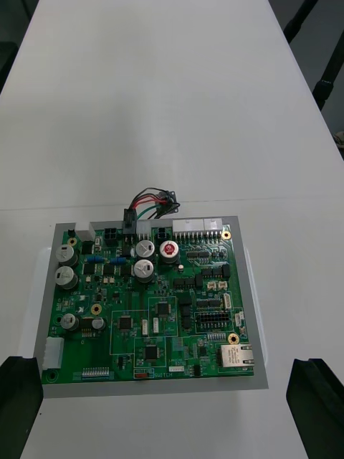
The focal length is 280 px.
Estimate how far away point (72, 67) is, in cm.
70.7
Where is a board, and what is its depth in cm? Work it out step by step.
Pixel: (196, 313)
Edge pixels: (52, 307), (242, 300)
Span in the image = √((242 - 52)² + (307 - 300)²) = 190 px
True span ≈ 17.2 cm
Depth = focal length · true span / span in the image = 280 · 17.2 / 190 = 25.3 cm
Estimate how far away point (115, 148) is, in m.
0.55
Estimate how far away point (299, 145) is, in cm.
54.7
